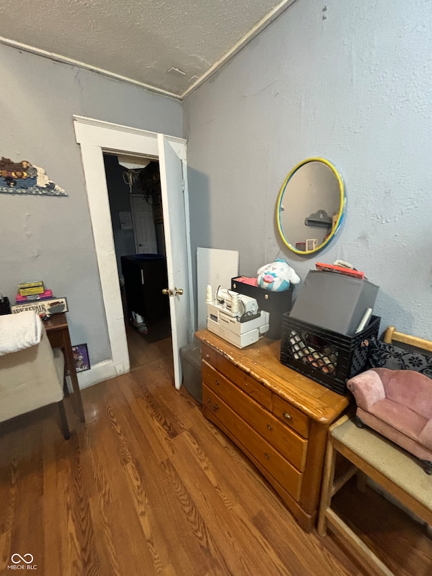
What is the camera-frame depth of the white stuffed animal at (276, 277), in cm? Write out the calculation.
Opposite edges: (256, 277), (300, 278)
Physical size across the line of sight ≈ 24.2 cm
Size in the image = √((300 - 256)² + (278 - 277)²) = 44 px
Focal length ≈ 230 px
Depth = focal length × physical size / size in the image = 230 × 24.2 / 44 = 126.5 cm
